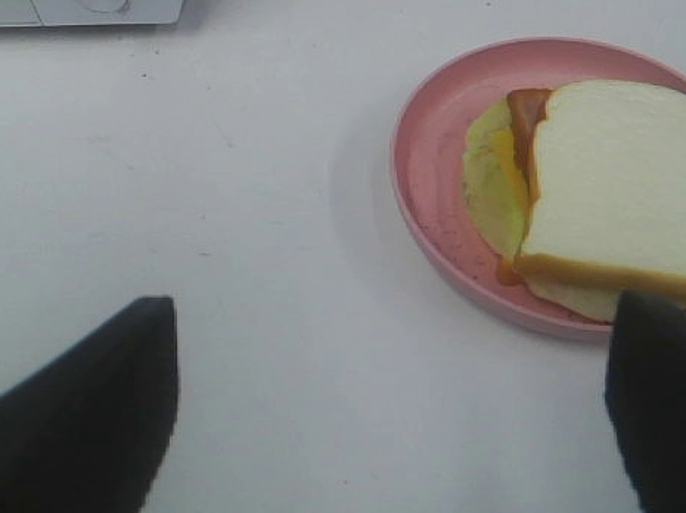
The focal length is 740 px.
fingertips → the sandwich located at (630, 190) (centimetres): 28.2
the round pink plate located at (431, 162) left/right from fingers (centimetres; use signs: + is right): 2.9
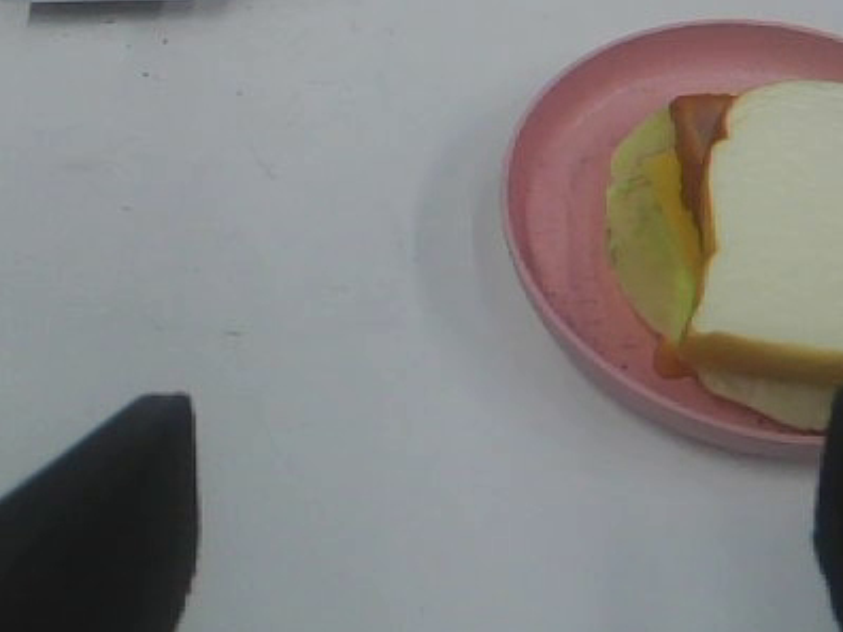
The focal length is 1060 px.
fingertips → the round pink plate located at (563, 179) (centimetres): 33.1
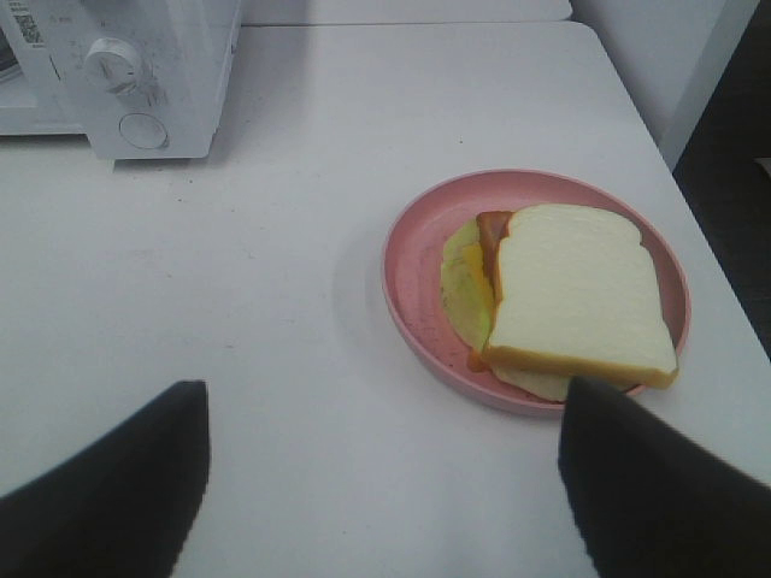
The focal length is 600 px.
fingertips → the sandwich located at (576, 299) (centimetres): 27.9
